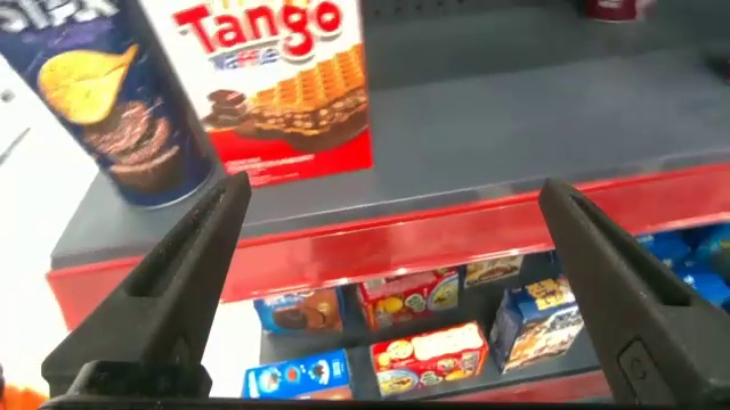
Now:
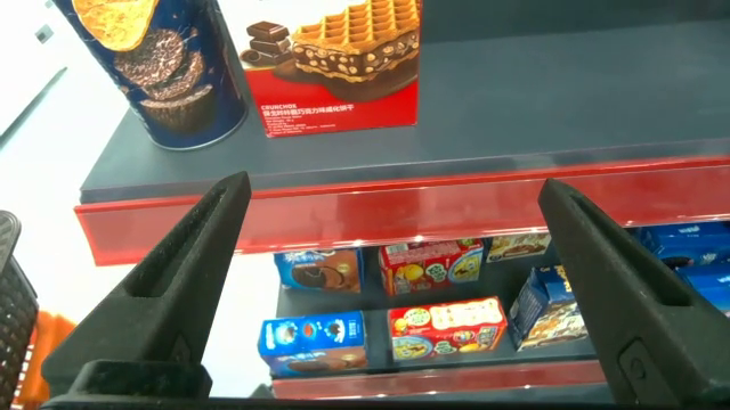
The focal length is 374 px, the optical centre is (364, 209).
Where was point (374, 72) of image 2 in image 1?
[328, 124]
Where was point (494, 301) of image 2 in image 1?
[473, 326]
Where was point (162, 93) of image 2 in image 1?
[130, 158]
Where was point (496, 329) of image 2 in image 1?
[478, 354]
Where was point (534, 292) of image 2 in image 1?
[509, 313]
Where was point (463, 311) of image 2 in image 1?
[444, 339]
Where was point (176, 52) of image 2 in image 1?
[141, 121]
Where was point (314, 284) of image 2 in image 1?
[296, 326]
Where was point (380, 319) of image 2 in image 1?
[363, 356]
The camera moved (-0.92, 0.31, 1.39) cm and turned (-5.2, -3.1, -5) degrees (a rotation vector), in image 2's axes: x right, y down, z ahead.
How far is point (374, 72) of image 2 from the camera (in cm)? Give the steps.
Same point in image 1: (328, 124)
Lens distortion: small
Without the rotation = (328, 124) rotated by (5.2, 3.1, 5) degrees = (357, 86)
Disparity in x = 357 - 374 = -17 px
Pixels from centre = 357 - 364 = -7 px
Depth = (focal length * move right - pixels from centre * move ahead) / disparity = (374 * (-0.92) - (-7) * 1.39) / (-17) = (-344.08 - (-9.73)) / (-17) = -334.35 / (-17) = 19.7 cm
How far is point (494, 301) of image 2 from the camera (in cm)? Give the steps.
Same point in image 1: (473, 326)
Lens distortion: small
Without the rotation = (473, 326) rotated by (5.2, 3.1, 5) degrees = (483, 301)
Disparity in x = 483 - 494 = -11 px
Pixels from centre = 483 - 364 = 119 px
Depth = (focal length * move right - pixels from centre * move ahead) / disparity = (374 * (-0.92) - 119 * 1.39) / (-11) = (-344.08 - 165.41) / (-11) = -509.49 / (-11) = 46.3 cm
